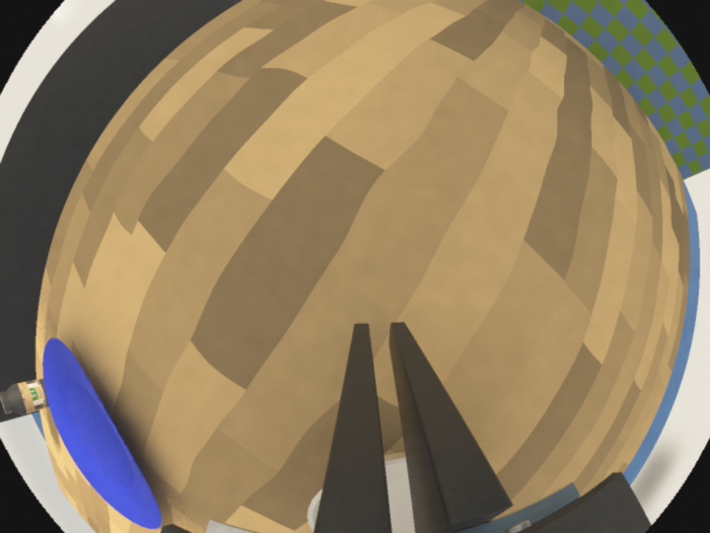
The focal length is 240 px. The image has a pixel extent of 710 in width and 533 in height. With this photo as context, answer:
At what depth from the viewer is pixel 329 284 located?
5.08 inches

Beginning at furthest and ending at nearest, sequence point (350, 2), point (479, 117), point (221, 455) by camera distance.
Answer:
point (350, 2) → point (479, 117) → point (221, 455)

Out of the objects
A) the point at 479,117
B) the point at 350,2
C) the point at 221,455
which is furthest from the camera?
the point at 350,2

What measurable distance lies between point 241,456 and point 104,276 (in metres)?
0.182

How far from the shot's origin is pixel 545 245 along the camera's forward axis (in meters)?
0.131

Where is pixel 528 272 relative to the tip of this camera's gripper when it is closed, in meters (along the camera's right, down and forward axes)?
(0.099, -0.027, 0.019)

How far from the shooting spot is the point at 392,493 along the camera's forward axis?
0.110 meters

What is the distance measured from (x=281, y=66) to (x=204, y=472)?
1.072 ft

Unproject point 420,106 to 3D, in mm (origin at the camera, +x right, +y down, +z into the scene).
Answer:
(46, -112, 141)

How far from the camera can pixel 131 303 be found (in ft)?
0.420

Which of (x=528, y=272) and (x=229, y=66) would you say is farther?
(x=229, y=66)

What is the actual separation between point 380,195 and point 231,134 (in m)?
0.114

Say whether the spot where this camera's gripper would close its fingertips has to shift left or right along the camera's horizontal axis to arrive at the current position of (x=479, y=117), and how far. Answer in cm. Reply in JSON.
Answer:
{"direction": "right", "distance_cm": 8.0}

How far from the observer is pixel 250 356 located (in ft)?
0.410

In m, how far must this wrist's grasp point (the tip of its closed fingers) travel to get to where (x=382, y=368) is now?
0.028

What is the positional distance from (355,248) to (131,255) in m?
0.171

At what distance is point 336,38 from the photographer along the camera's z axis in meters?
0.151

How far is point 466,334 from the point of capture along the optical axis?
0.412ft

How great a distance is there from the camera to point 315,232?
0.132 meters

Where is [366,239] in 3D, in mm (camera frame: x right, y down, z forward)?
(6, -15, 131)

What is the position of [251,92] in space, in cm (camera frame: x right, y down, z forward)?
(-8.0, -13.5, 14.4)

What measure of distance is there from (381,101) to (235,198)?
11.7 cm

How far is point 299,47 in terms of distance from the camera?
150 mm

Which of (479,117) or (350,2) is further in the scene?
(350,2)

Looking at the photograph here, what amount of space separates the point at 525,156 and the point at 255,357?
226 millimetres

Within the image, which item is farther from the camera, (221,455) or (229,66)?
(229,66)

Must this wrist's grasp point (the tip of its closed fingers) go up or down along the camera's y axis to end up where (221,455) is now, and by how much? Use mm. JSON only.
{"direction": "down", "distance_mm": 100}
